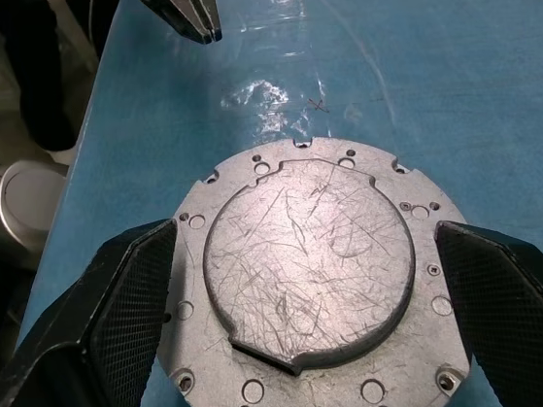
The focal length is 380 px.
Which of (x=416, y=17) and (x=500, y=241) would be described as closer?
(x=500, y=241)

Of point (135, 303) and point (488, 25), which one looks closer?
point (135, 303)

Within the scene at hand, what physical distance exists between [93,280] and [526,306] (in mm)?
76

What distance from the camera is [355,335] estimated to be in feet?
0.279

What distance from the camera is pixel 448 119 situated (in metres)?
0.194

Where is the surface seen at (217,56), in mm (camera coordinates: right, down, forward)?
(-34, -91, 235)

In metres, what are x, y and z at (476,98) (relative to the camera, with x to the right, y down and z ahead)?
(0.107, -0.055, 0.201)

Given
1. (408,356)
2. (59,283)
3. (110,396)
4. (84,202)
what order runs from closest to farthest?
(110,396) < (408,356) < (59,283) < (84,202)

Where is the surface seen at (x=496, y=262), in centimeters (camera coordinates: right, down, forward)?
(4.4, 1.2, 7.6)

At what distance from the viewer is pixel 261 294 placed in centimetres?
9.2

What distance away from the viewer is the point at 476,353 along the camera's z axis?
8.3 centimetres

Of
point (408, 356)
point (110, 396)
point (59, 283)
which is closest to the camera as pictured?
point (110, 396)

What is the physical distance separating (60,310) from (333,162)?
0.085 meters

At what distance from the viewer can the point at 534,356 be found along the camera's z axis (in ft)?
0.217

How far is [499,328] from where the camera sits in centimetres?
7.5

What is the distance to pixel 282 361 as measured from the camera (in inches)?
3.28

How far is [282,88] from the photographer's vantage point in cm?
21.6

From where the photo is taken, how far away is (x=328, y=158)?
0.121 meters

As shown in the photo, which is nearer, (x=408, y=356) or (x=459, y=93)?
(x=408, y=356)

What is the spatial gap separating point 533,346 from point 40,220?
320 millimetres

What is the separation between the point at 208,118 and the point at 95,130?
62 millimetres

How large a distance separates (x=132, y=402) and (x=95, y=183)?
13.9 cm

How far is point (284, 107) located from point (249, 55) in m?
0.051
